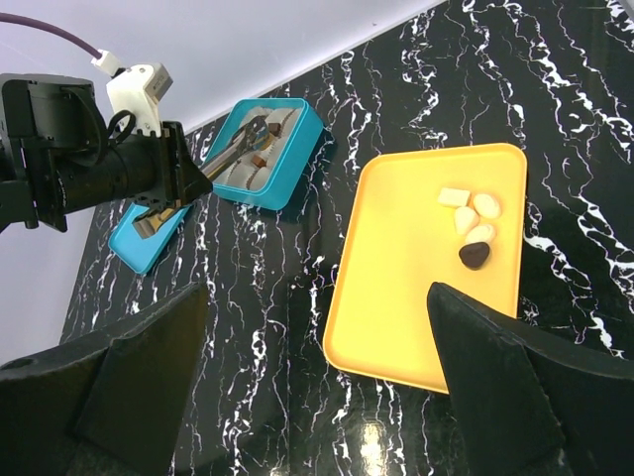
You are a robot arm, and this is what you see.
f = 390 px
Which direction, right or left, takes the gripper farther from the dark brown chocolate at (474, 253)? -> Left
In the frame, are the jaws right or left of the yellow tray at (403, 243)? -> Left
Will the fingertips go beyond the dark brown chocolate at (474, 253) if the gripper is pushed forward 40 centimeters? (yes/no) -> Yes
